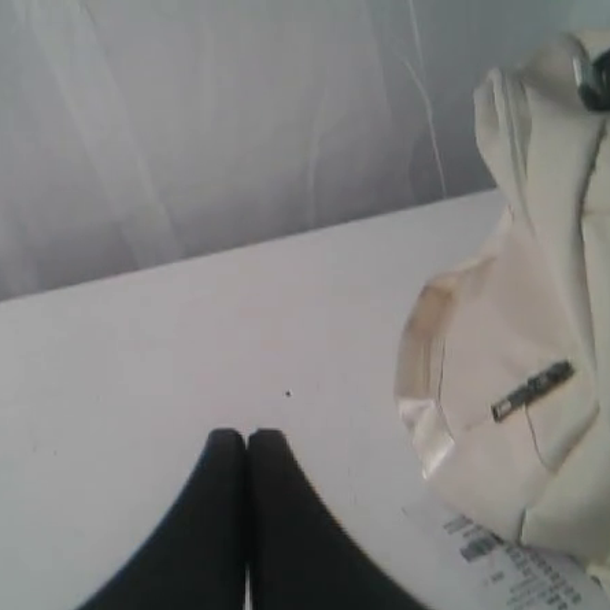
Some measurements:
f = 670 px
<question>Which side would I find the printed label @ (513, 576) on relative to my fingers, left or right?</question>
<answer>It's right for the printed label @ (513, 576).</answer>
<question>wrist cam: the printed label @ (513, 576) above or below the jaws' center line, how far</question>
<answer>Move 141mm down.</answer>
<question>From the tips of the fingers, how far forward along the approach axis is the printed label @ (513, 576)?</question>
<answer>That'd be 130mm.</answer>
